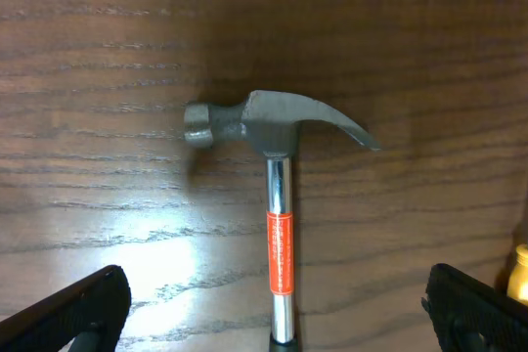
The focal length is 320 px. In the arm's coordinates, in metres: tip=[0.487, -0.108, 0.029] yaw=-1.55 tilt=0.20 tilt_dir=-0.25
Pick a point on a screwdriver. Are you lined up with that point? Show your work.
Screwdriver: pixel (527, 280)
Going straight down, the gripper lands at: (267, 248)
Gap right in the picture ~ 0.107 m
Gap up in the picture ~ -0.015 m
Picture right, in the arm's axes = (cos(yaw), sin(yaw)) = (cos(-1.55), sin(-1.55)) = (0.021, -1.000)
Picture up, in the arm's axes = (-sin(yaw), cos(yaw)) = (1.000, 0.021)
Move = gap right * picture right + gap up * picture up = 0.107 * (0.021, -1.000) + (-0.015) * (1.000, 0.021) = (-0.013, -0.107) m
Goal = tip + move = (0.487, -0.108) + (-0.013, -0.107) = (0.474, -0.215) m
Length of the move = sqrt((-0.013)**2 + (-0.107)**2) = 0.108 m
Lined up (within 0.02 m)? 0.108 >= 0.02, so no
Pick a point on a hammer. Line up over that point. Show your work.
Hammer: pixel (262, 121)
Going straight down, the gripper lands at: (267, 248)
Gap right in the picture ~ -0.002 m
Gap up in the picture ~ 0.048 m
Picture right, in the arm's axes = (cos(yaw), sin(yaw)) = (cos(-1.55), sin(-1.55)) = (0.021, -1.000)
Picture up, in the arm's axes = (-sin(yaw), cos(yaw)) = (1.000, 0.021)
Move = gap right * picture right + gap up * picture up = -0.002 * (0.021, -1.000) + 0.048 * (1.000, 0.021) = (0.048, 0.003) m
Goal = tip + move = (0.487, -0.108) + (0.048, 0.003) = (0.535, -0.105) m
Length of the move = sqrt(0.048**2 + 0.003**2) = 0.048 m
Lined up before moving (within 0.02 m)? 0.048 >= 0.02, so no
